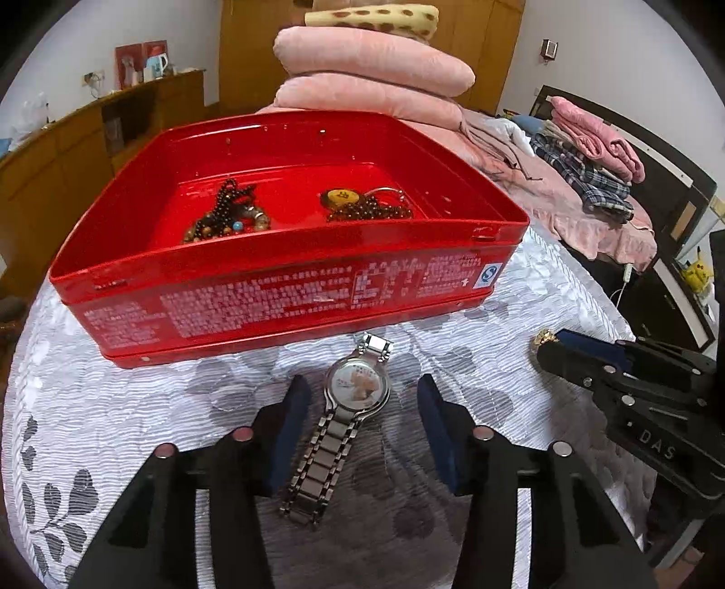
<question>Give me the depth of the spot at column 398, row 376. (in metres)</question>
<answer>0.134</answer>
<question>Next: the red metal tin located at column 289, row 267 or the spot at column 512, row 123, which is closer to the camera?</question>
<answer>red metal tin located at column 289, row 267</answer>
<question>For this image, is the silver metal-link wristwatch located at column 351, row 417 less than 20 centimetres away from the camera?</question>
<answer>yep</answer>
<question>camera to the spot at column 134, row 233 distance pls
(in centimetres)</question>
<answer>14.7</answer>
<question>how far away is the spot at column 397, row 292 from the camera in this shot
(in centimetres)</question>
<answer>13.2</answer>
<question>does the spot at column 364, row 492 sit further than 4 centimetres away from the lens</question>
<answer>yep</answer>
